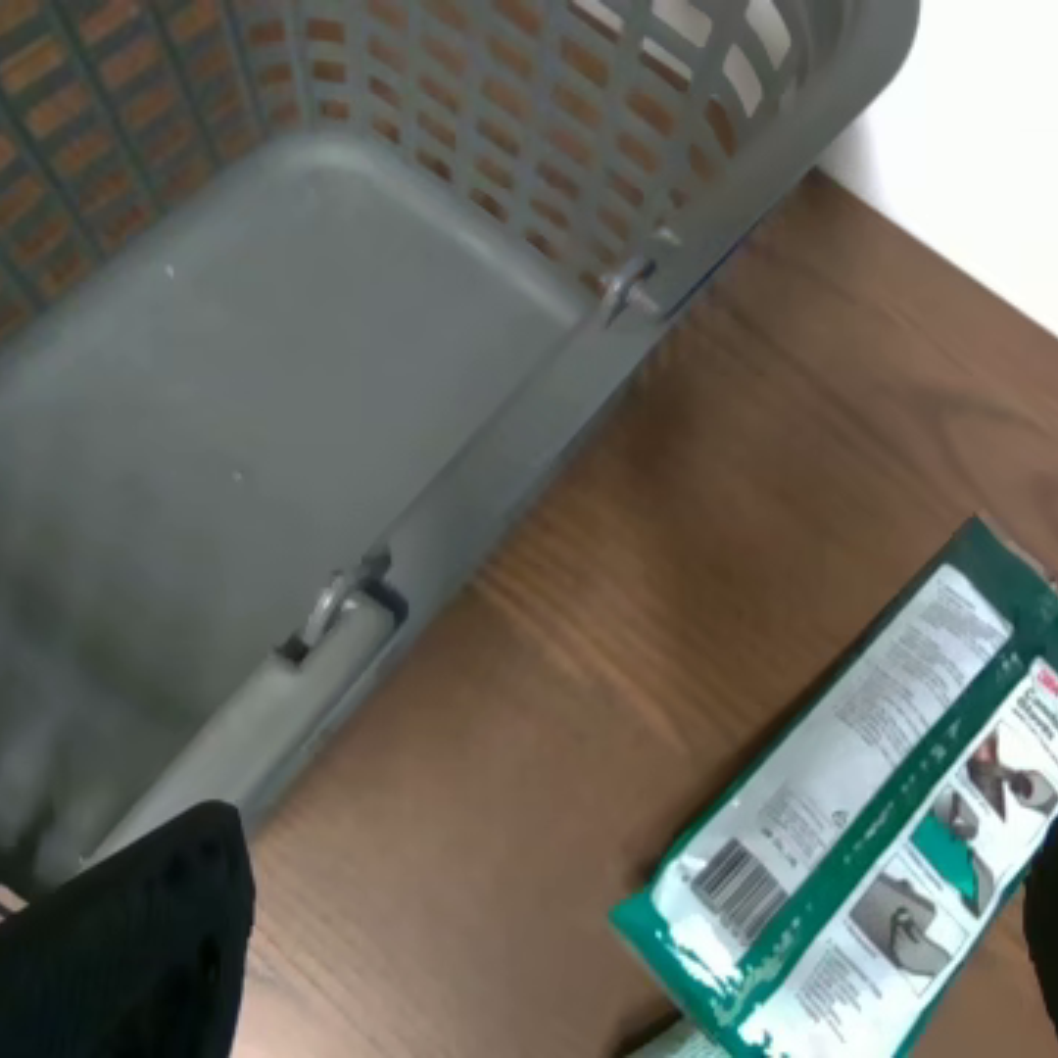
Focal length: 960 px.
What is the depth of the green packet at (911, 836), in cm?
45.9
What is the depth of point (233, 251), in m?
0.495
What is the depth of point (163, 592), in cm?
44.0
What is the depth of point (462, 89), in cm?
45.1
